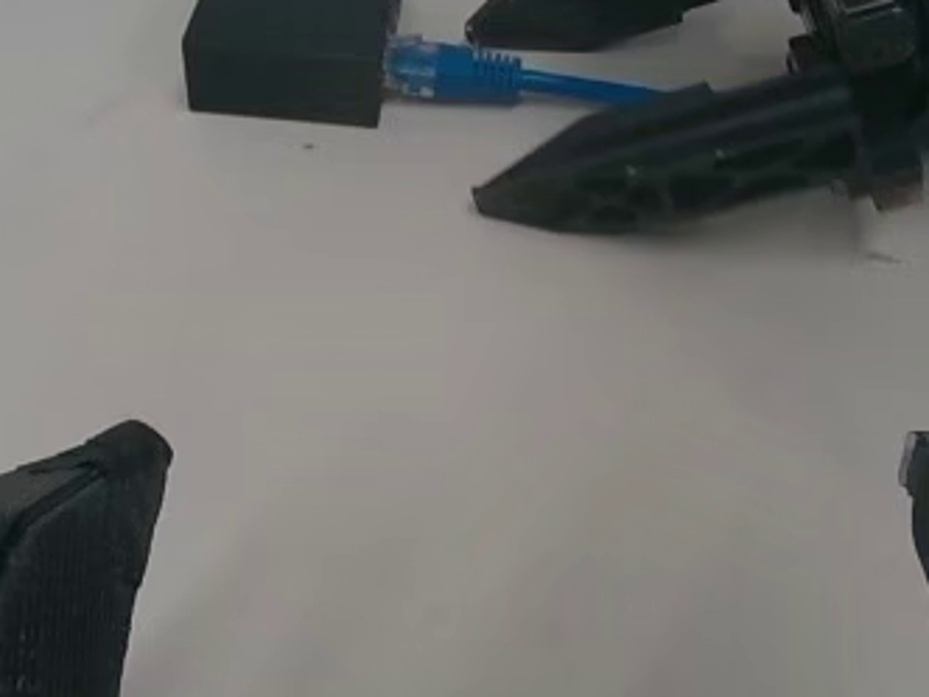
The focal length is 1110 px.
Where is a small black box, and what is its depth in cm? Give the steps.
Pixel: (292, 23)
Edges: (193, 13), (394, 33)
Size in the image = √((394 - 193)² + (33 - 13)²) = 202 px
Physical size ≈ 4.6 cm
Distance from the camera = focal length × physical size / size in the image = 1110 × 4.6 / 202 = 25.3 cm
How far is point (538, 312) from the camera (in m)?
0.220
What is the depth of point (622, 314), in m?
0.220
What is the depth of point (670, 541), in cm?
18.8
